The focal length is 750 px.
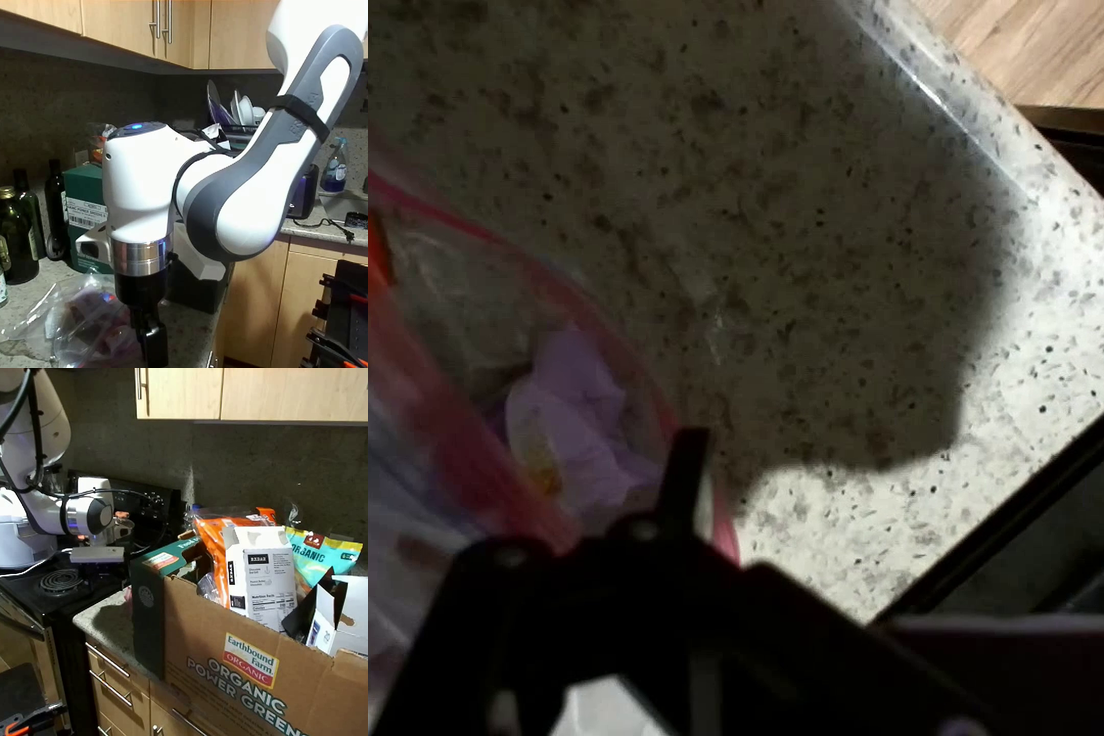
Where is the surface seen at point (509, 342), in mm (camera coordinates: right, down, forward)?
(-73, -8, 247)

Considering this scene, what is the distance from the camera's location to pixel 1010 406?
24.9 centimetres

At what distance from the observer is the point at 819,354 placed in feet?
0.803

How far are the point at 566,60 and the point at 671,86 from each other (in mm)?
31

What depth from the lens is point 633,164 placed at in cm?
22.8

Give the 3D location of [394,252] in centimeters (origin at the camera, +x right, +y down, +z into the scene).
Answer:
(-10.6, -3.6, 23.9)

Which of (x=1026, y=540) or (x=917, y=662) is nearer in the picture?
(x=917, y=662)

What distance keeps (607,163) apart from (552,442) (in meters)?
0.090

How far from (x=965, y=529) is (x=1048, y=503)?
30 mm

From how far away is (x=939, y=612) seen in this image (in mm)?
257

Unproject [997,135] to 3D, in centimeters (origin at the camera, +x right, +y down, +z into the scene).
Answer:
(7.8, -7.0, 22.2)

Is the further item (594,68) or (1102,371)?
(1102,371)

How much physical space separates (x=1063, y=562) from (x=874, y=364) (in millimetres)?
86

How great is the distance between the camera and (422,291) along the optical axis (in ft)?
0.796

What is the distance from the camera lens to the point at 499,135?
0.227 meters

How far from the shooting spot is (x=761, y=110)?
0.221 meters

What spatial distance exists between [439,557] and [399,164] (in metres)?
0.119

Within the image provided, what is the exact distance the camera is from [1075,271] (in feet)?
0.765

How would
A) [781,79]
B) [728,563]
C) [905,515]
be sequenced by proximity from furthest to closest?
[905,515]
[781,79]
[728,563]

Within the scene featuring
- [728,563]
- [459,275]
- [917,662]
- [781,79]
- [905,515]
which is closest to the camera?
[917,662]

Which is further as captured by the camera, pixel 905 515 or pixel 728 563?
pixel 905 515

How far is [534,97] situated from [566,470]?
11.5cm

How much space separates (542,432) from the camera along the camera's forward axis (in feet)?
0.806
